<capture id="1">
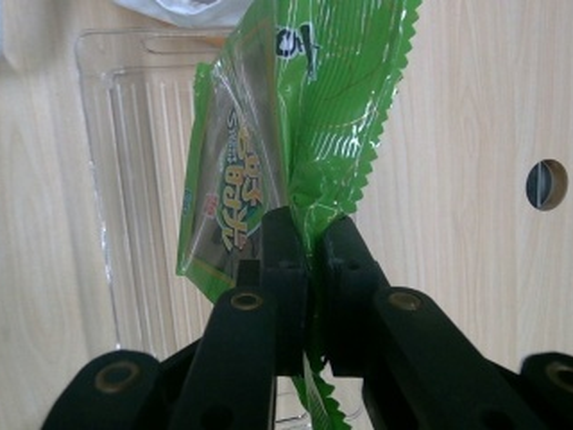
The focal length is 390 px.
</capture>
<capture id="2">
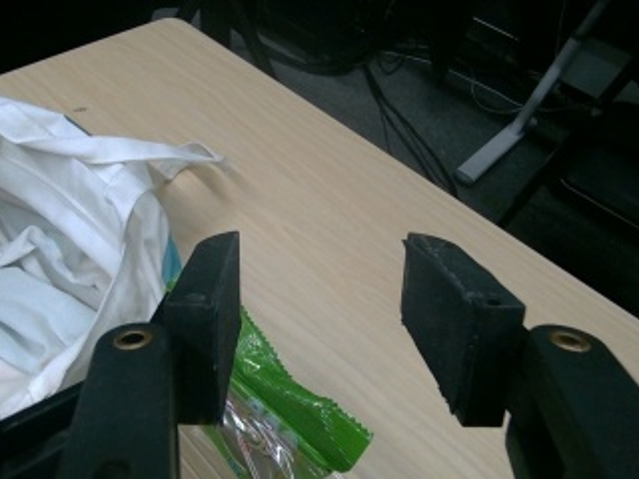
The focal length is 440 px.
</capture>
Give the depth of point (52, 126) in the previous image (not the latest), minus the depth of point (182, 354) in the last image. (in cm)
19.8 cm
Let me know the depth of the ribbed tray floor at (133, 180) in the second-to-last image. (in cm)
28.8 cm
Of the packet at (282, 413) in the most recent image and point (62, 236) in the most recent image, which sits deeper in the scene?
Point (62, 236) in the most recent image
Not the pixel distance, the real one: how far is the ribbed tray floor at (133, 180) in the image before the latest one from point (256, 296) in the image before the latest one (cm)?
24.8 cm
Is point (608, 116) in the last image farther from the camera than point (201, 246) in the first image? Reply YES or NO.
YES
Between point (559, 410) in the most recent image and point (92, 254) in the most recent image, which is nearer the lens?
Point (559, 410) in the most recent image
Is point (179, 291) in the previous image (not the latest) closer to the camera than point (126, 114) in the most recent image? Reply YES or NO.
YES
